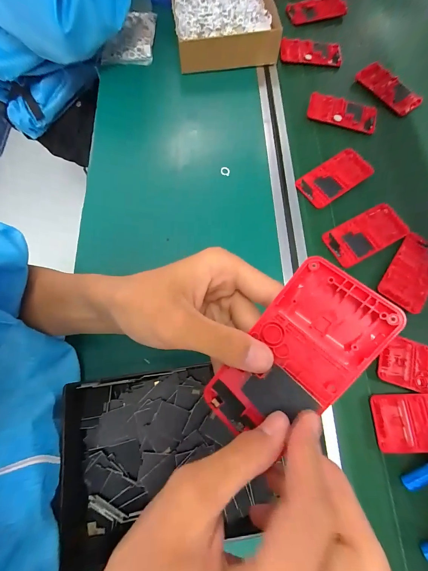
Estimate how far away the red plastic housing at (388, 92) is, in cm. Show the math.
Edges: (363, 68), (413, 110)
True size ≈ 12.4 cm
Apparent size = √((413 − 363)² + (110 − 68)²) = 65 px
Focal length ≈ 260 px
Depth = focal length × true size ÷ apparent size = 260 × 12.4 ÷ 65 = 49.6 cm
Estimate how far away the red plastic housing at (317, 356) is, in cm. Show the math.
Edges: (357, 280), (235, 435)
True size ≈ 12.0 cm
Apparent size = √((357 − 235)² + (435 − 280)²) = 197 px
Depth = focal length × true size ÷ apparent size = 260 × 12.0 ÷ 197 = 15.8 cm
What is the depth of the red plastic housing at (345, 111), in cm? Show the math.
Edges: (308, 104), (376, 122)
True size ≈ 12.8 cm
Apparent size = √((376 − 308)² + (122 − 104)²) = 70 px
Depth = focal length × true size ÷ apparent size = 260 × 12.8 ÷ 70 = 47.5 cm
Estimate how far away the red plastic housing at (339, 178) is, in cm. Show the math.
Edges: (304, 197), (362, 158)
True size ≈ 11.5 cm
Apparent size = √((362 − 304)² + (197 − 158)²) = 70 px
Depth = focal length × true size ÷ apparent size = 260 × 11.5 ÷ 70 = 42.7 cm
